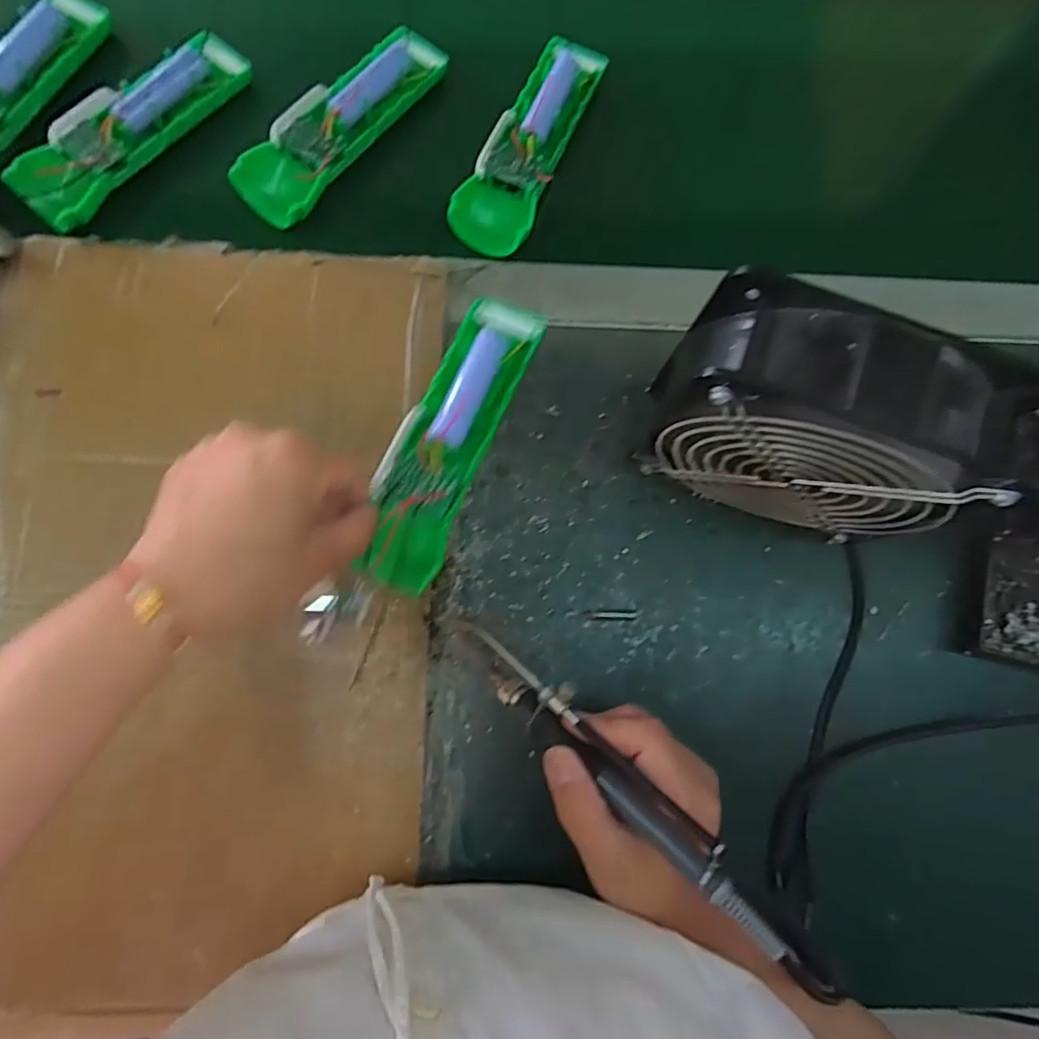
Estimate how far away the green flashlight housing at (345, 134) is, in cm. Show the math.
Opposite edges: (423, 37), (250, 209)
Real span across the view ≈ 15.5 cm
Span in the image = √((423 − 250)² + (209 − 37)²) = 244 px
Focal length ≈ 630 px
Depth = focal length × real span / span in the image = 630 × 15.5 / 244 = 40.0 cm
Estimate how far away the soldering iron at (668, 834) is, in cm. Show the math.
Opposite edges: (444, 623), (845, 992)
Real span across the view ≈ 24.5 cm
Span in the image = √((845 − 444)² + (992 − 623)²) = 545 px
Depth = focal length × real span / span in the image = 630 × 24.5 / 545 = 28.3 cm
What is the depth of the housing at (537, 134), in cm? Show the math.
Opposite edges: (574, 43), (471, 250)
Real span across the view ≈ 14.9 cm
Span in the image = √((574 − 471)² + (250 − 43)²) = 231 px
Depth = focal length × real span / span in the image = 630 × 14.9 / 231 = 40.6 cm
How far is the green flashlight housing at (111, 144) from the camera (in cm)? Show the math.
Opposite edges: (29, 209), (224, 42)
Real span across the view ≈ 16.1 cm
Span in the image = √((224 − 29)² + (209 − 42)²) = 257 px
Depth = focal length × real span / span in the image = 630 × 16.1 / 257 = 39.5 cm
